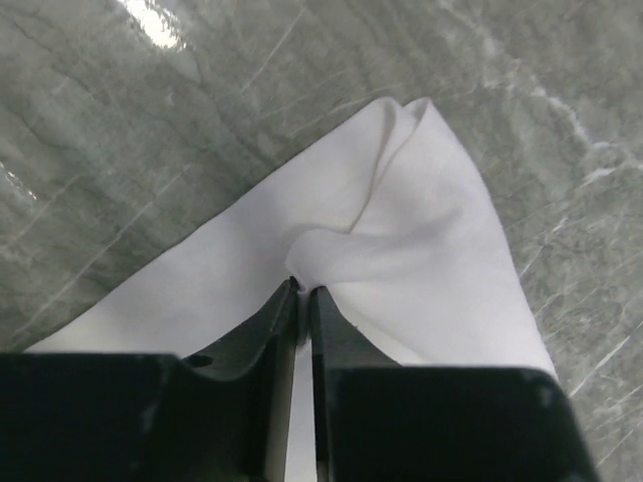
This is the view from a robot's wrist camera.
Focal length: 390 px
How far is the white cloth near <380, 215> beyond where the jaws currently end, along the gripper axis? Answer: 1.4in
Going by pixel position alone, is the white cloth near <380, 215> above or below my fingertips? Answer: Above
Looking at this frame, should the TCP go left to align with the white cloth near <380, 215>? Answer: No
